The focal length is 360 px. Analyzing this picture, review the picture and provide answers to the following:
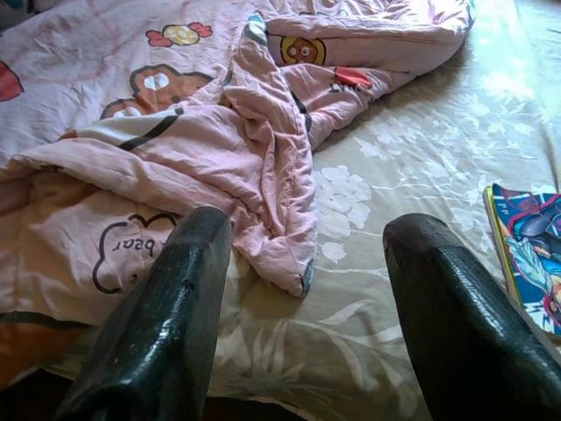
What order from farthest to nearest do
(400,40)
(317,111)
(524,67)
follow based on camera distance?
(524,67)
(400,40)
(317,111)

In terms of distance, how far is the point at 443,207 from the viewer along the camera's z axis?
48.2 centimetres

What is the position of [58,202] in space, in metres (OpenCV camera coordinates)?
(-0.244, -0.011, 0.380)

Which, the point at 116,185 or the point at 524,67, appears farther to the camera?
the point at 524,67

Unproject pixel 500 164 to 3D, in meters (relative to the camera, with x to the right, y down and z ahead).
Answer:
(0.339, -0.075, 0.543)

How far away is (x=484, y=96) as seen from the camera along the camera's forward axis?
63.9cm

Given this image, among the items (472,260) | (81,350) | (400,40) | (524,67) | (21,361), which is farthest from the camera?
(524,67)

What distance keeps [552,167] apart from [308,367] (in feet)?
1.607

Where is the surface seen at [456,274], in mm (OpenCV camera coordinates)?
(33, 12, 66)

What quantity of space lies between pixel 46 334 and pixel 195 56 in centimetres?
47.7

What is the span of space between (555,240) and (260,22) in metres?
0.510

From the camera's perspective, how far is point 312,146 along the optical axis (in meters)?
0.512

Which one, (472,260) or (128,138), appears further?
(128,138)

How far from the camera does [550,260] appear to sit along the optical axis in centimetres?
42.5

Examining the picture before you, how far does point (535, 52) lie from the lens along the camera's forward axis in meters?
0.737

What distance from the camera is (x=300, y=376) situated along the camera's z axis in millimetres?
378

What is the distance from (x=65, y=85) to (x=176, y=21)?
246 millimetres

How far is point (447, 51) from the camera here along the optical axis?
0.633 m

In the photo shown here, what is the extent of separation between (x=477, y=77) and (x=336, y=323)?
57.6 centimetres

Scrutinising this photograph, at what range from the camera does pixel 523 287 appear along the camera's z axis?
0.401 meters

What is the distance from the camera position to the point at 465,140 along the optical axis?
0.570 meters

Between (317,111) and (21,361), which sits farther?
(317,111)

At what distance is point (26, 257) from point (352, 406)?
15.47 inches
